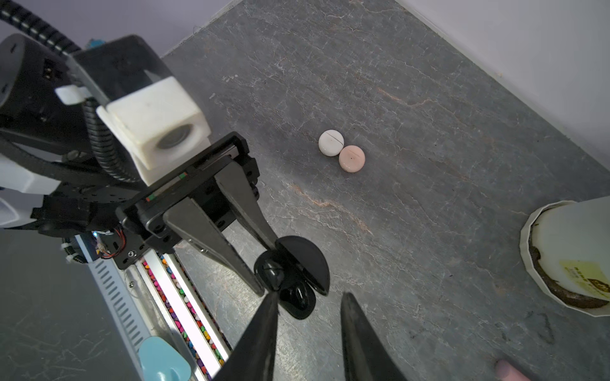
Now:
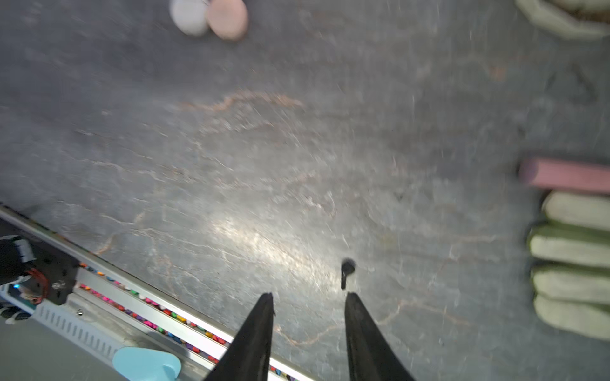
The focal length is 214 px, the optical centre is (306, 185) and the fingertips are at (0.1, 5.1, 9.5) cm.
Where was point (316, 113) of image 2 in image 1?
[379, 245]
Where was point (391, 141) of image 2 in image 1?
[420, 294]
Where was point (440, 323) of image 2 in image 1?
out of view
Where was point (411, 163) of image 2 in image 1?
[428, 316]
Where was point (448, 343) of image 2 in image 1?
out of view
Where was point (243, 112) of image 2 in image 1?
[332, 216]
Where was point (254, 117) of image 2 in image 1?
[337, 223]
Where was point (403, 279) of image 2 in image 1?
out of view
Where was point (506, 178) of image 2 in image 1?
[487, 364]
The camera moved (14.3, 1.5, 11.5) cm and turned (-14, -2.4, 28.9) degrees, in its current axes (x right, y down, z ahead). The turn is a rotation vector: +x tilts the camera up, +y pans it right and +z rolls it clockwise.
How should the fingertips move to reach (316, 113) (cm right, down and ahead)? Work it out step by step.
Match in image 1: (379, 245)
Lens distortion: small
Corrected for the turn = (379, 245) rotated by (14, 2.4, -28.9) degrees = (395, 149)
Shift in x = 395 - 316 = 79 px
Pixels from centre = 395 - 306 = 89 px
Depth = (focal length × move right - pixels from centre × move ahead) / shift = (214 × 14.3 - 89 × 11.5) / 79 = (3060.2 - 1023.5) / 79 = 2036.7 / 79 = 25.8 cm
Right of the camera ≈ 1.2 cm
Down from the camera ≈ -8.1 cm
From the fingertips = (right, down, depth) - fingertips = (1.2, -8.1, 25.8) - (0.1, 5.1, 9.5) = (1.1, -13.2, 16.3) cm
Would closing now pinch that exact spot? no
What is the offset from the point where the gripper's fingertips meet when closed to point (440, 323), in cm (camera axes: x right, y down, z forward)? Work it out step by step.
Match in image 1: out of view, so can't triangulate
Depth ≈ 25.3 cm
Right of the camera ≈ 15.8 cm
Down from the camera ≈ 15.3 cm
From the fingertips = (right, down, depth) - fingertips = (15.8, 15.3, 25.3) - (0.1, 5.1, 9.5) = (15.7, 10.2, 15.8) cm
Would closing now pinch that exact spot? no
